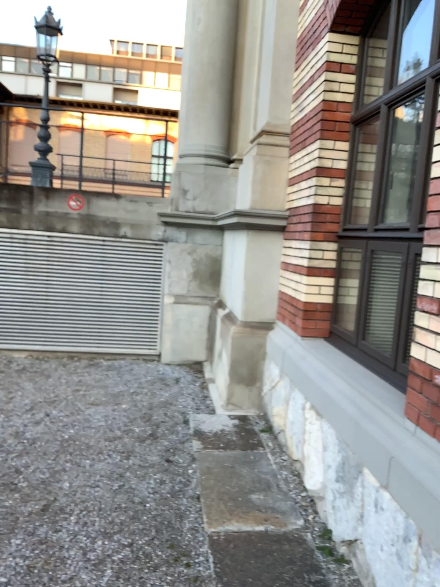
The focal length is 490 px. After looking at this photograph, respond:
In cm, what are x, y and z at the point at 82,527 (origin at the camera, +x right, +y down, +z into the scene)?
(-77, 135, 275)

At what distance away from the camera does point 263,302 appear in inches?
187

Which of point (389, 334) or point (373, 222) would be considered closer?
point (389, 334)

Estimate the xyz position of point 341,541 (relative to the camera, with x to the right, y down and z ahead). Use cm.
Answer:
(66, 137, 263)

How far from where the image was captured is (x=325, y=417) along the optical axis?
3057 millimetres

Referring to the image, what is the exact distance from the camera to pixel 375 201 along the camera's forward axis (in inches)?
154

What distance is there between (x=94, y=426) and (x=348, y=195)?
2840mm

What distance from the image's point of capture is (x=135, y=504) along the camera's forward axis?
9.86 feet

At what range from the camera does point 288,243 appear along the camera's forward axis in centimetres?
454

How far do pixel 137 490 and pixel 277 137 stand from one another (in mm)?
3280

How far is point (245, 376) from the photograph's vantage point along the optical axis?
4758 mm

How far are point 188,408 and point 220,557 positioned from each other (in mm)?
2208

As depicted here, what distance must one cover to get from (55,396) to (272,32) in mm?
4228

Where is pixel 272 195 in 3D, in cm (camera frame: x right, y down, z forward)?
(51, -87, 464)

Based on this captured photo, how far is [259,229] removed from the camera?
4668 millimetres

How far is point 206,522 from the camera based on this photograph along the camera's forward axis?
9.30 feet

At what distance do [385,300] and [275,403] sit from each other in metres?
1.30

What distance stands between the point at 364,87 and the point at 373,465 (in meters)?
2.82

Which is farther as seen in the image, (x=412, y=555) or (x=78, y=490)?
(x=78, y=490)

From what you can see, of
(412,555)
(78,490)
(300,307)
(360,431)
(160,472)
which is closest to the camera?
(412,555)

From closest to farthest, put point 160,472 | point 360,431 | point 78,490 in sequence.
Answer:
point 360,431 < point 78,490 < point 160,472

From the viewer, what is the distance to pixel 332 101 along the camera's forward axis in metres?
3.73
